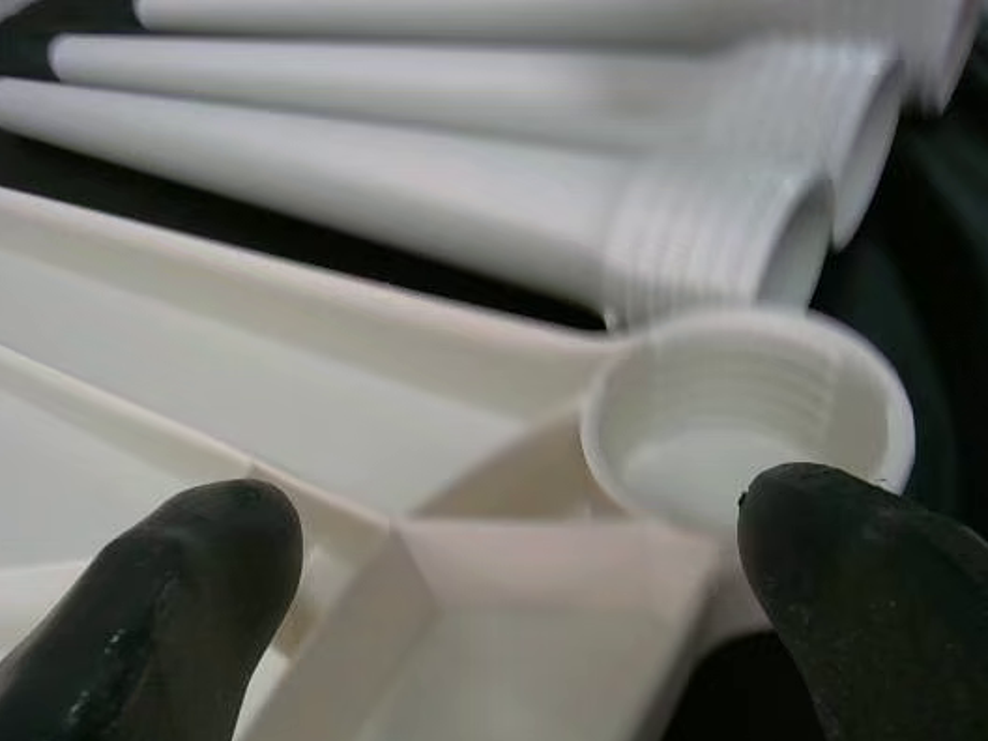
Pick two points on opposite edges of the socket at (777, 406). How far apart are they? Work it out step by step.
Actual size ≈ 6.0 cm
Opposite edges: (586, 455), (896, 377)
Size in pixels = √((896 - 586)² + (455 - 377)²) = 320 px
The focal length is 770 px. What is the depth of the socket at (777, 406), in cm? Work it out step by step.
Distance = focal length × actual size / size in pixels = 770 × 6.0 / 320 = 14.4 cm
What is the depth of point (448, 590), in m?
0.153
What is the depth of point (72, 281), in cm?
26.3
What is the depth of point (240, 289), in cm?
22.9
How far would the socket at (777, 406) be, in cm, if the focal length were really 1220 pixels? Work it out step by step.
Distance = focal length × actual size / size in pixels = 1220 × 6.0 / 320 = 22.9 cm
